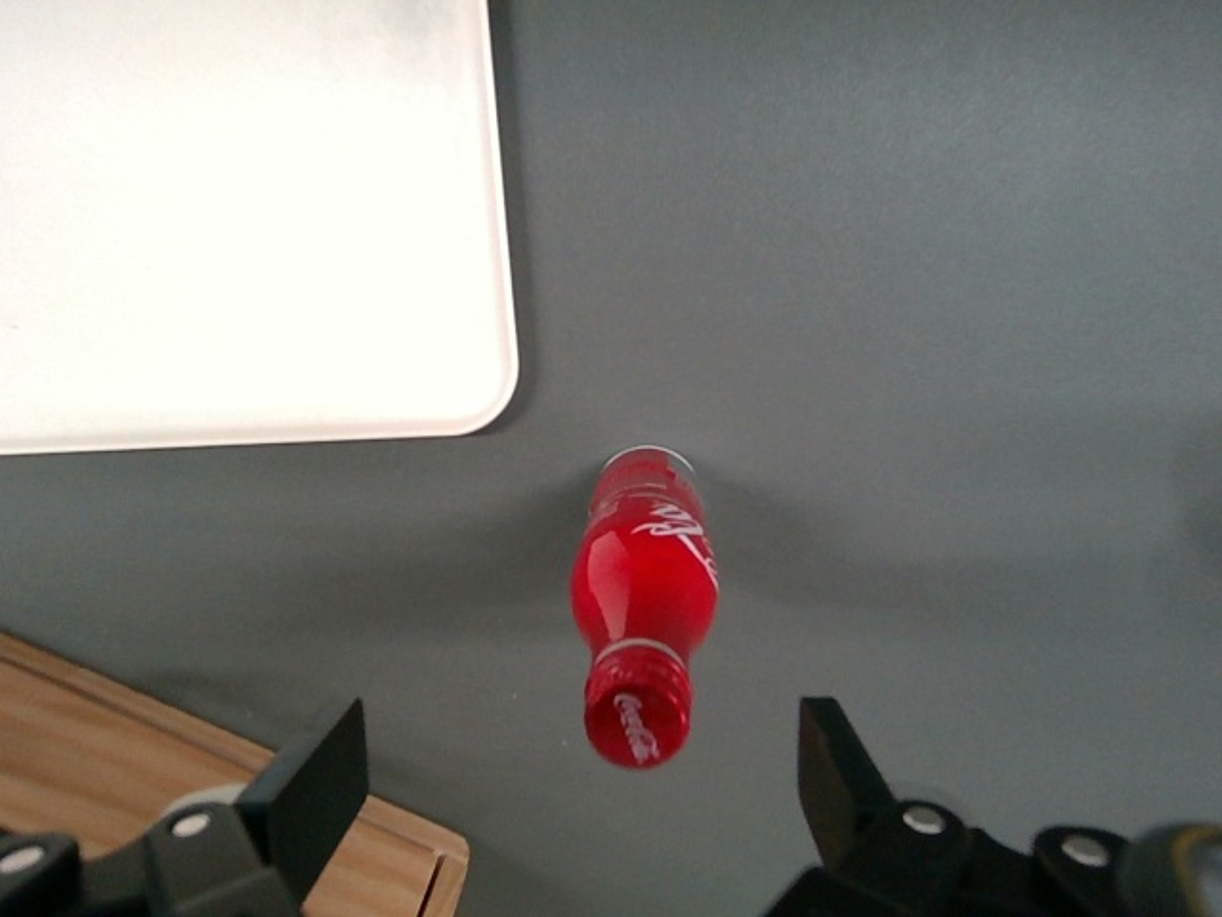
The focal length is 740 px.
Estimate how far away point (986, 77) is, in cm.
30.9
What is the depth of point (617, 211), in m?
0.325
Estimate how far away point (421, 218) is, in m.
0.326
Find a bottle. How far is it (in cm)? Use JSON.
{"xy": [648, 583], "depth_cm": 22.3}
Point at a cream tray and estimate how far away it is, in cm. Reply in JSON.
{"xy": [251, 213], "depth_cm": 32.6}
